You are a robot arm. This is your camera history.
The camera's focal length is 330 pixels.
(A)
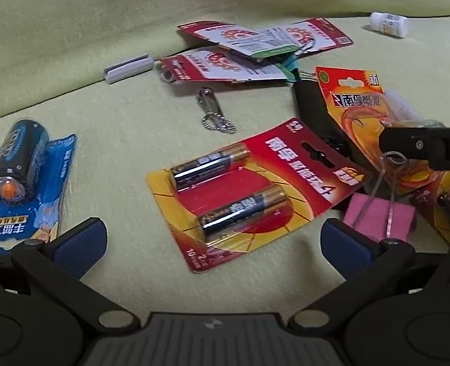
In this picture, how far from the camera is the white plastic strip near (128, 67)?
28.3 cm.
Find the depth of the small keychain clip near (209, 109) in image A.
24.8 cm.
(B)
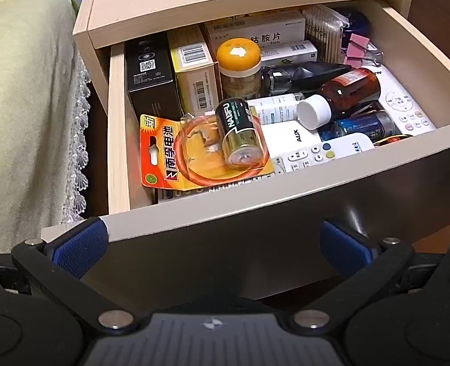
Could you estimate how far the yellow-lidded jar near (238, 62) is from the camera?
27.2 cm.
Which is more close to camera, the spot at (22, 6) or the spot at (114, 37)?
The spot at (114, 37).
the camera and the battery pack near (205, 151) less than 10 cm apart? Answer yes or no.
No.
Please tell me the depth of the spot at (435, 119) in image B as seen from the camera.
29.2 cm.
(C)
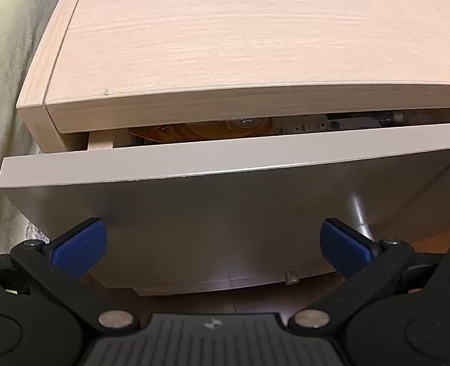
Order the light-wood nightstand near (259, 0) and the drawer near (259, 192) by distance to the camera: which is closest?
The drawer.
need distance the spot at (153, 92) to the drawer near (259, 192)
5.5 cm.
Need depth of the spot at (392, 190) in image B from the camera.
14.9 cm.
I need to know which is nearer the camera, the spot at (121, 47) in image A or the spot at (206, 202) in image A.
The spot at (206, 202) in image A.
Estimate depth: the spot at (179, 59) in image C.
13.1 cm.
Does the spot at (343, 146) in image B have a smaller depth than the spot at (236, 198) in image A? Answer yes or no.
No.
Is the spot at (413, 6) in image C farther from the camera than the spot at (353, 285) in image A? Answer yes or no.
Yes.
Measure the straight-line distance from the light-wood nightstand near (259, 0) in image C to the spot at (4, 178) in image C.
15.4 cm.
